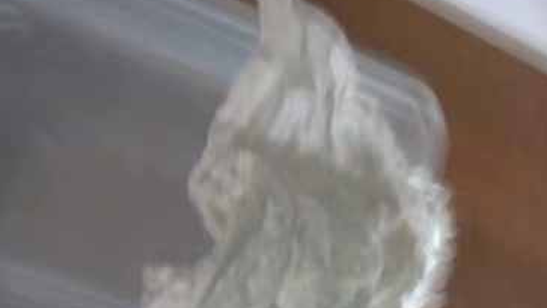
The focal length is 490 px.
1. How far is the surface at 134,221 to the surface at 528,246 (centimeters)? Roughly is fine.
29 cm
2. What is the distance between the camera and the surface at 95,44 (centimeters)? Roughly is fine.
35 cm
3. Give the 3D distance separating the surface at 95,44 and the surface at 464,80. (Unit: centimeters) Roughly is fine.
27 cm
4. Please tell me the depth of the surface at 528,246 as seen from the camera. (Unit: centimeters) Roughly is fine.
36 cm
5. Tell me the distance from the camera to the surface at 529,163. (Unit: centimeters) Roughly is fine.
37 cm
6. how far between the surface at 119,184 and the surface at 460,178
(Unit: centimeters) Roughly is fine.
24 cm
